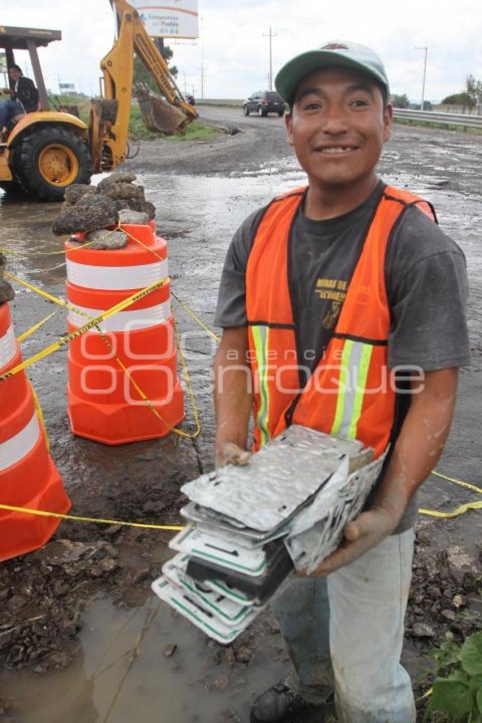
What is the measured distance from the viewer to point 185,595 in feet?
4.50

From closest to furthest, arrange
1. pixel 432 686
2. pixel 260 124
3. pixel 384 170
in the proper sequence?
pixel 432 686 < pixel 384 170 < pixel 260 124

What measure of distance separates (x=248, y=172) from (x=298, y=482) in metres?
17.4

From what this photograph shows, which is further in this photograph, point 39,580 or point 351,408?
point 39,580

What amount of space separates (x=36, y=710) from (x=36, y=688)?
9cm

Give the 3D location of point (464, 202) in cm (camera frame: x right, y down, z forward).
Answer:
(480, -341, 1242)

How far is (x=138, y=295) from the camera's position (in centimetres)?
352

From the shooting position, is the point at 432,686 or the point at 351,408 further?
the point at 432,686

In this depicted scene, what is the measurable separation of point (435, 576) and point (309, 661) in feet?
2.99

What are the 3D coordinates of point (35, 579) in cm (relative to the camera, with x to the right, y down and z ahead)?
(-98, 104, 276)

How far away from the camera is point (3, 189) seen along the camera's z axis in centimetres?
1465

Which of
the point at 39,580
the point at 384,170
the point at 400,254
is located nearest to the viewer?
the point at 400,254

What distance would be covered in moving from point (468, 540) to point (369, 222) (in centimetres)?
215

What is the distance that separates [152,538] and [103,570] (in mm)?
333

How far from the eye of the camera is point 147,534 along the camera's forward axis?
3092 millimetres

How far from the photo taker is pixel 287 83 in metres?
1.63

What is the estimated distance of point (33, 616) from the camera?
2.57 metres

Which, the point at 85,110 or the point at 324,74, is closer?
the point at 324,74

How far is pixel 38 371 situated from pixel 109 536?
2.36 m

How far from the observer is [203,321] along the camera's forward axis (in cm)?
618

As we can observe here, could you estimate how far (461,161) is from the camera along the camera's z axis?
1923 centimetres

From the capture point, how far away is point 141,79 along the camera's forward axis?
64.6 ft

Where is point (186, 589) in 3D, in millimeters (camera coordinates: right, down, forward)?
(-129, 536, 1360)
